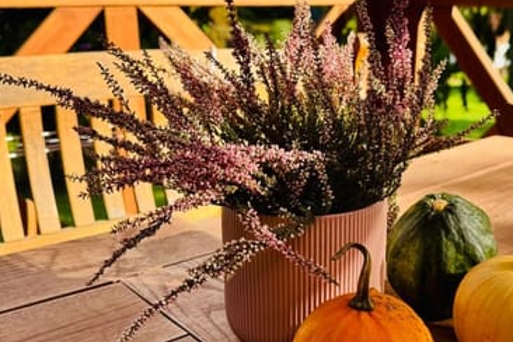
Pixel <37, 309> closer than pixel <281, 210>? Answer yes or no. No
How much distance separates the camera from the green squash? 72.4 cm
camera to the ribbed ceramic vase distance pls 64.2 cm
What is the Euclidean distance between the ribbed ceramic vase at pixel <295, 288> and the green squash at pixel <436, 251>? 13.9 cm
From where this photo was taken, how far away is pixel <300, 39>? 66.9 cm
